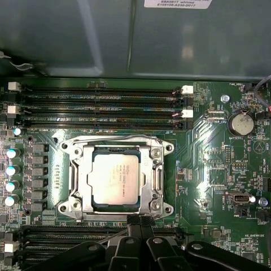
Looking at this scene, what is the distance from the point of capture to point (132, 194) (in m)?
0.192

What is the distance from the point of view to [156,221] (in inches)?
7.92

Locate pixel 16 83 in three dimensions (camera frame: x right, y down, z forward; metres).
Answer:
(-0.099, -0.043, 0.181)

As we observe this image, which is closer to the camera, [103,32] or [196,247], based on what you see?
[196,247]

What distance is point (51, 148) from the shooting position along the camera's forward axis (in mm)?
198

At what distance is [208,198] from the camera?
0.205 m

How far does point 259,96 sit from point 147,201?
13.5cm

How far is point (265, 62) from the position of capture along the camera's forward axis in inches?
6.77

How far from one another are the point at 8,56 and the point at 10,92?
3.6cm

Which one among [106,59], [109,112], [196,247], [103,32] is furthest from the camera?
[109,112]

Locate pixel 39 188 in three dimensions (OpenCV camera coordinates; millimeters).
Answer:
(-85, 47, 194)

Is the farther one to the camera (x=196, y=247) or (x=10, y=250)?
(x=10, y=250)

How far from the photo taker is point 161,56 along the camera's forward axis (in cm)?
16.3

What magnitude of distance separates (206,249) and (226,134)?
0.414ft

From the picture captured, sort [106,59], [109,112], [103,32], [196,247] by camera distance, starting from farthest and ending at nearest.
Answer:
[109,112] > [106,59] > [103,32] > [196,247]

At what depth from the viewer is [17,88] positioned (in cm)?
18.4

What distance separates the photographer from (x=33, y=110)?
19.5cm

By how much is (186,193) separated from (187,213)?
0.057ft

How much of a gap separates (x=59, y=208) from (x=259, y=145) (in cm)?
19.1

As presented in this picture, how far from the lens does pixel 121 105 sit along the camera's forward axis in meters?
0.201

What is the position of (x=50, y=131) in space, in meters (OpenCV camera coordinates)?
(-0.077, -0.003, 0.199)

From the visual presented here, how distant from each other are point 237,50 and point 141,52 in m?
0.065

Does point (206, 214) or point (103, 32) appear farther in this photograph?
point (206, 214)
